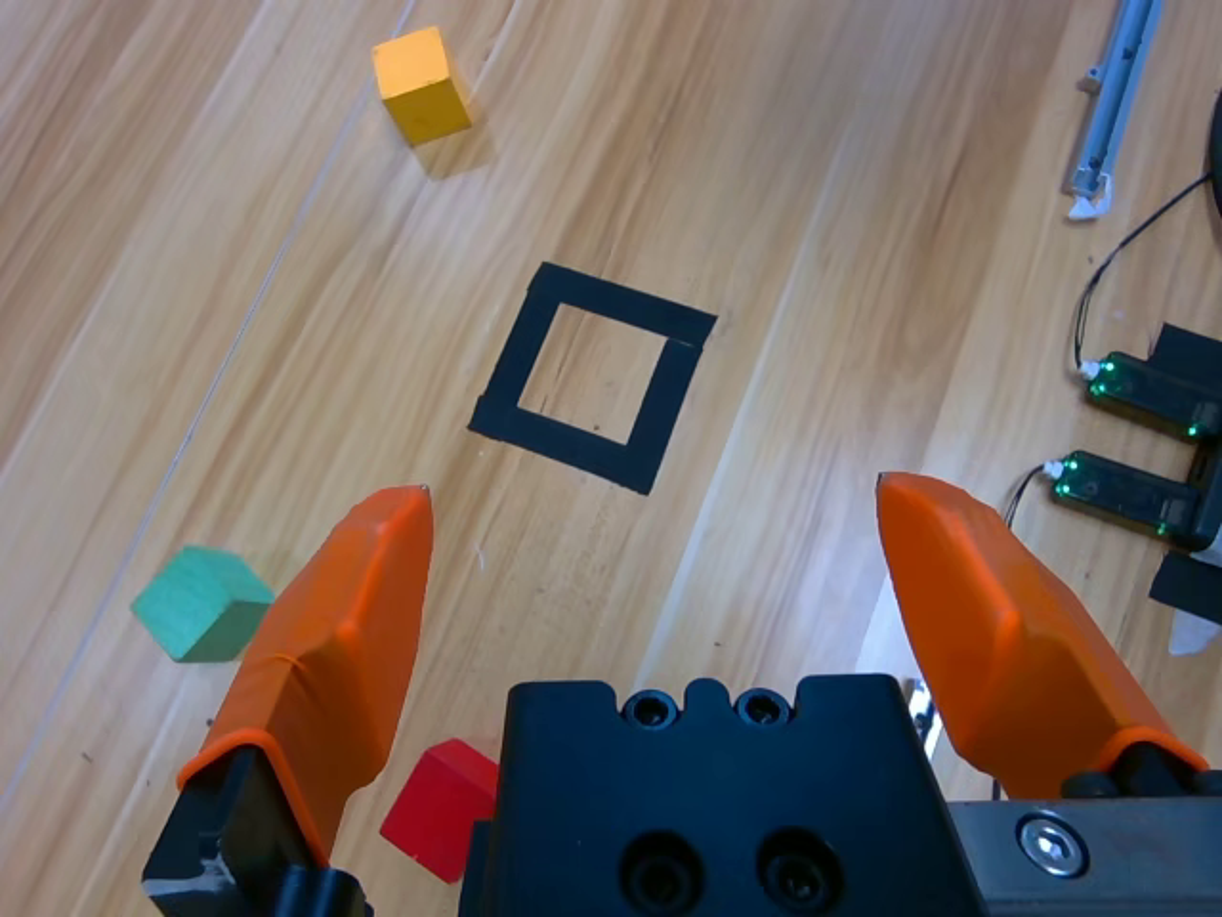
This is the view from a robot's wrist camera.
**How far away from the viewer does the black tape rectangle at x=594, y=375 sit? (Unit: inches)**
15.6 inches

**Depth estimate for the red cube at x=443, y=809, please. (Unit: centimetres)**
31.5 centimetres

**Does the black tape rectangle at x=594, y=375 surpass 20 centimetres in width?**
Nope

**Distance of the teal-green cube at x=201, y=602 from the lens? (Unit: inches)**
13.9 inches

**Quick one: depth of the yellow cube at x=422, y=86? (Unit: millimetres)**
406 millimetres

